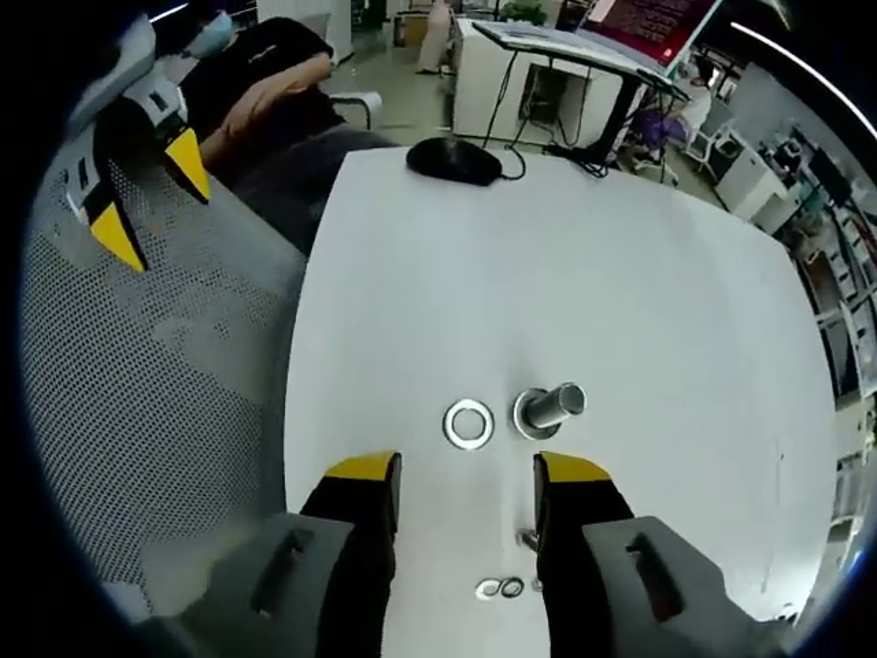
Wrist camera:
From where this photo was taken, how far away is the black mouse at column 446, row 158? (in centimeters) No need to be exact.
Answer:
29 cm
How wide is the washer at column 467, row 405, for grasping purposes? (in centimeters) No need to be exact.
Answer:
3 cm
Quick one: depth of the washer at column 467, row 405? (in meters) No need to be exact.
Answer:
0.20 m
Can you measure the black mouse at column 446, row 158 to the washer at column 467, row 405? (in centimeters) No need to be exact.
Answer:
27 cm
